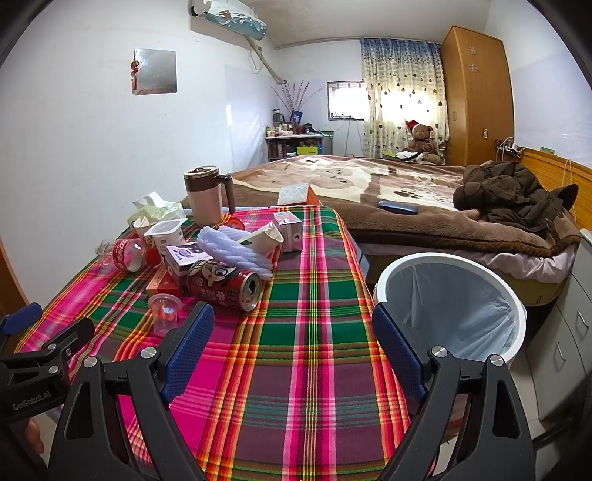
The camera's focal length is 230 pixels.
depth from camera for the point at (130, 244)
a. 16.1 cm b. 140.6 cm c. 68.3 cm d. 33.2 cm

d

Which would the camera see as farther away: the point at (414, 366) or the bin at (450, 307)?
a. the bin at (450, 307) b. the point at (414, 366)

a

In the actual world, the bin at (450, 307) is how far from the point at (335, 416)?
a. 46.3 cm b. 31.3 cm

b

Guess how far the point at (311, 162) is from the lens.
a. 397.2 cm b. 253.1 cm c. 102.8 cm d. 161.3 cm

d

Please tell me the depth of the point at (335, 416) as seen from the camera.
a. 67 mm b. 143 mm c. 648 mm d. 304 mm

b

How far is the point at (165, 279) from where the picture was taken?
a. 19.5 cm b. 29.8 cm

b

